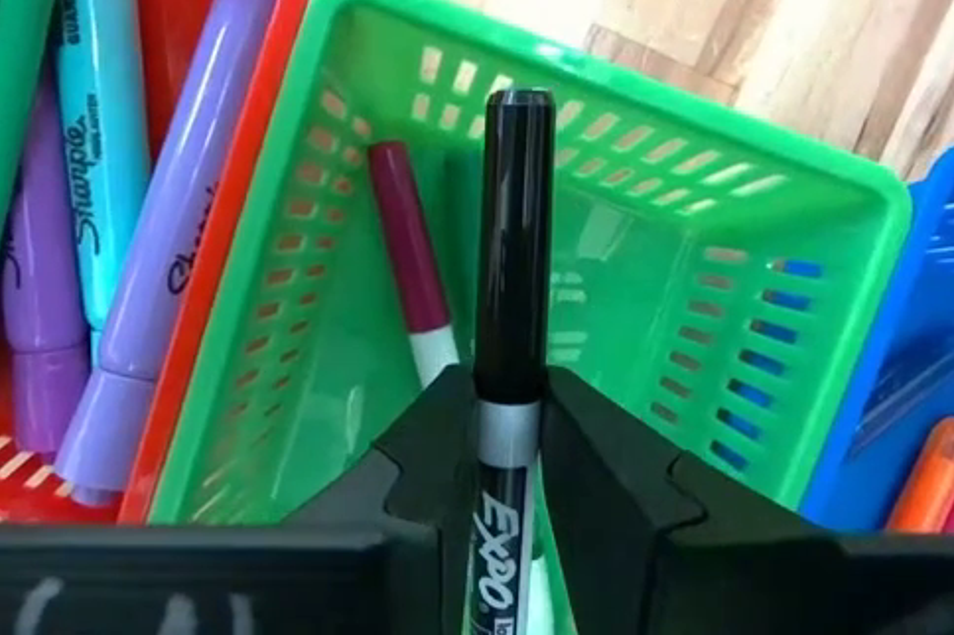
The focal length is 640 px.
To be in line with the green bin @ 749,247, the fingertips should slide 5.7 centimetres right.
The sideways correction needed to align the end effector with the black marker @ 513,265 is 0.2 centimetres left.
From the hand camera's perspective, the black marker @ 513,265 is offset from the gripper centerline by 2.6 centimetres up.
In the gripper's frame, the green bin @ 749,247 sits relative to its pointing line, up or down, at 1.4 centimetres up.
The fingertips would draw level with the green bin @ 749,247 after a forward move of 4.6 centimetres.
